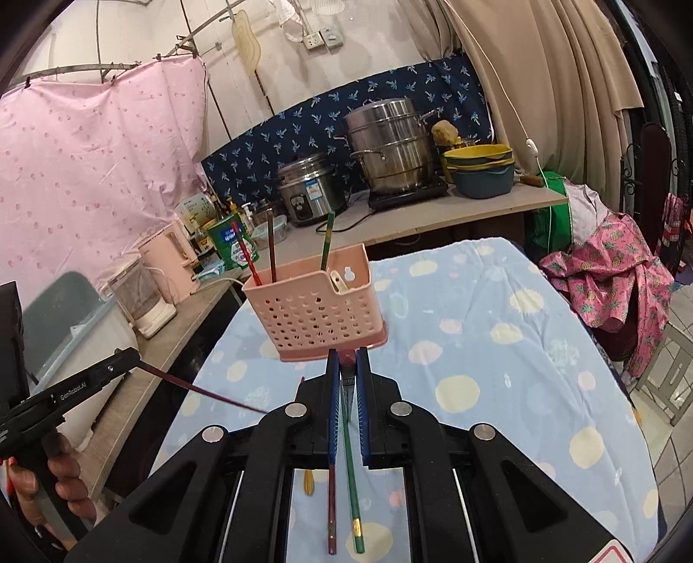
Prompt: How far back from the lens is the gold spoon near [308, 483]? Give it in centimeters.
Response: 24.2 centimeters

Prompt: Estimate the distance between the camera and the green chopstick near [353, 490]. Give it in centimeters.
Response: 22.6 centimeters

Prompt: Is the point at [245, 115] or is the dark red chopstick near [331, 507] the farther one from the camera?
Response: The point at [245, 115]

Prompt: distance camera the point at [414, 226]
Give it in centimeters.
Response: 69.2 centimeters

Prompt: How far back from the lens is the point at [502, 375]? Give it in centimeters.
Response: 27.9 centimeters

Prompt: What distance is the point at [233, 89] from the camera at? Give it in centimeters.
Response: 103.5 centimeters

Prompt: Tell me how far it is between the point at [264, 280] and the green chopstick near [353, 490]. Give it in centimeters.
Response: 33.0 centimeters

